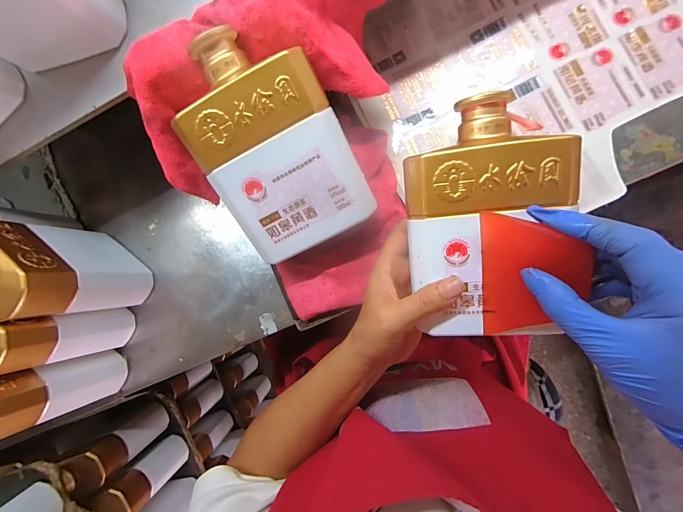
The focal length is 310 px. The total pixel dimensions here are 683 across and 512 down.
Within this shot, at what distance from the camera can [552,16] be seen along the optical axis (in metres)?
0.324

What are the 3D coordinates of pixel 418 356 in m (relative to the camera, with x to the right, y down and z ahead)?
(0.096, 0.125, 0.387)

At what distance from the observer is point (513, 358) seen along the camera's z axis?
441mm

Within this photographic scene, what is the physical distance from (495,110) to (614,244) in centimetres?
11.2

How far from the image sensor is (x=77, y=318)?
0.324 meters

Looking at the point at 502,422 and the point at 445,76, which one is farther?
the point at 445,76

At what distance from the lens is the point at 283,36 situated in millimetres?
235

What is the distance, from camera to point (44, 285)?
26.8 cm

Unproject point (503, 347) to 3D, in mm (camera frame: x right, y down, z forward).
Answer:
(224, 127, 432)

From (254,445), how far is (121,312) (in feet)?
0.745

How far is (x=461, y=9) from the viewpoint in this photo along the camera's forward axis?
1.109ft

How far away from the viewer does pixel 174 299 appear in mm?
379

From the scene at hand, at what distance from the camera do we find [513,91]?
0.329m

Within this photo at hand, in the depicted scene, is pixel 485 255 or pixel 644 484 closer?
pixel 485 255

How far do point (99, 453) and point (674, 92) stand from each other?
2.620ft

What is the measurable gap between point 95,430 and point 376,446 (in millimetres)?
528

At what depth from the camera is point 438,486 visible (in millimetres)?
185

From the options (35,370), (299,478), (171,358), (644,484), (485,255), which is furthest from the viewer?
(644,484)

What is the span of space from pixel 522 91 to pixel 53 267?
489mm

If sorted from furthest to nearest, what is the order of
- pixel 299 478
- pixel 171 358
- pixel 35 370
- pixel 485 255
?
pixel 171 358
pixel 35 370
pixel 299 478
pixel 485 255

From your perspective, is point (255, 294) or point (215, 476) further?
point (255, 294)

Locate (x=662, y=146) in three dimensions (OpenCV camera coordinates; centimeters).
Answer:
(31.4, -10.7, 30.5)

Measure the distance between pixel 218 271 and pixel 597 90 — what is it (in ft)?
1.472
